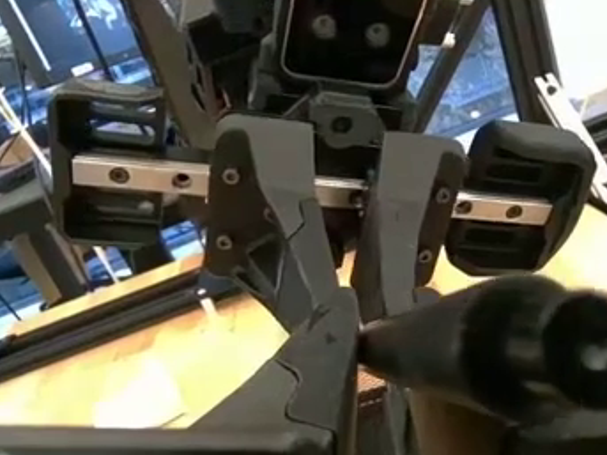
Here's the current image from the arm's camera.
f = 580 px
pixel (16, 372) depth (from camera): 27.0 inches
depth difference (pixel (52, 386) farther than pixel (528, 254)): 16.4 inches
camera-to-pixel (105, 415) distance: 21.0 inches
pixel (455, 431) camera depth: 3.1 inches
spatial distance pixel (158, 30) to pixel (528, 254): 16.1 inches
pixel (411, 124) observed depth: 8.2 inches
